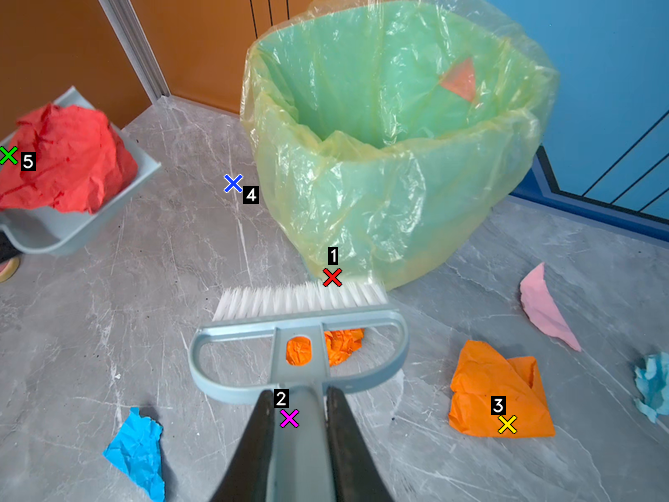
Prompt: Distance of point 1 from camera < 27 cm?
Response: Yep.

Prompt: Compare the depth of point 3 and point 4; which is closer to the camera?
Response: point 3

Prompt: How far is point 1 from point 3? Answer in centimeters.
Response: 29.4

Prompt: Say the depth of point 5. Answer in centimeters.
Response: 21.0

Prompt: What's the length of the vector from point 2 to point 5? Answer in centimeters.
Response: 32.5

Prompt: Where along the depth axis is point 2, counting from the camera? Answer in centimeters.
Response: 7.8

